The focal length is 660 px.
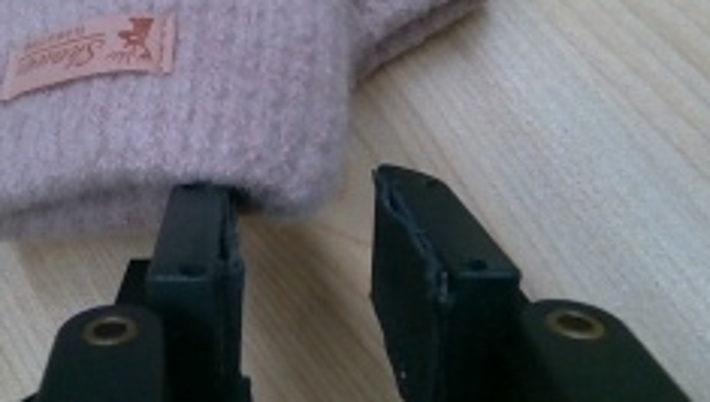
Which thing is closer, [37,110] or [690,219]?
[37,110]

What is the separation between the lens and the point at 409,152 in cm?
13.5

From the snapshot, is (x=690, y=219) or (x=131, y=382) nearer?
(x=131, y=382)

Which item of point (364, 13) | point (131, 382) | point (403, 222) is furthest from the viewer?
point (364, 13)

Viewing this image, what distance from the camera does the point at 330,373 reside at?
0.12 m

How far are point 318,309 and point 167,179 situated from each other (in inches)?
1.86

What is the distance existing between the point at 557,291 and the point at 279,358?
53mm

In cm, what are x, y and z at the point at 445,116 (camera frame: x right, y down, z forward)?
(1.8, -1.7, 13.6)

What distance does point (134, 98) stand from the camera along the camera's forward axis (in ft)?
0.33

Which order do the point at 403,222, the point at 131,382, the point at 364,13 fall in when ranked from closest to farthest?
the point at 131,382 < the point at 403,222 < the point at 364,13

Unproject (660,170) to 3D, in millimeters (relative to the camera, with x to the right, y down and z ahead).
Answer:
(57, -6, 136)

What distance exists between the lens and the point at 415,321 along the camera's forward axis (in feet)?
0.27

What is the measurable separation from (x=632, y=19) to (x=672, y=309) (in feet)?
0.19

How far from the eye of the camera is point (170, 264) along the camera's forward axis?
7.1cm

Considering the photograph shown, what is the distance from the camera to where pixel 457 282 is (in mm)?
73

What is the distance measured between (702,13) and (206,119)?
0.10m

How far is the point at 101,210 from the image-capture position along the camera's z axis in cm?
10.1

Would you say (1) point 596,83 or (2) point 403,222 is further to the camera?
(1) point 596,83

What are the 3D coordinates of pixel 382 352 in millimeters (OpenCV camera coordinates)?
(5, 28, 127)

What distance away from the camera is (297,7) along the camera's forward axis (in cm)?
10.7

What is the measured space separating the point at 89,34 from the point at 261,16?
0.03m

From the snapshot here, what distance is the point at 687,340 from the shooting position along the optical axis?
130mm
